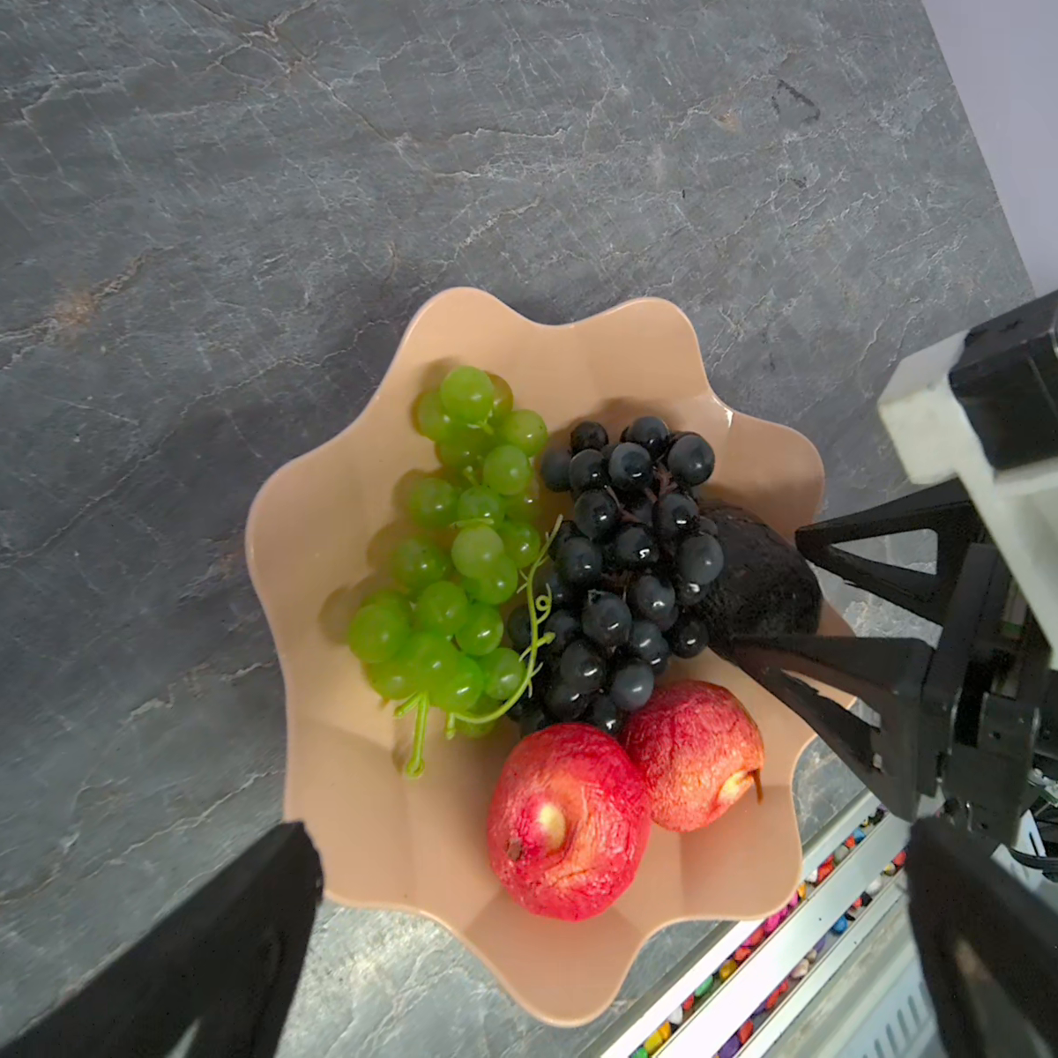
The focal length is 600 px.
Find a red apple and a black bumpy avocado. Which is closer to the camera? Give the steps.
Red apple: pixel (572, 809), depth ~ 20.1 cm
Black bumpy avocado: pixel (766, 592), depth ~ 25.0 cm
Depths: 20.1 < 25.0
Answer: red apple
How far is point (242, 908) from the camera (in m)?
0.079
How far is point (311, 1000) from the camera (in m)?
0.220
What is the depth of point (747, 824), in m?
0.256
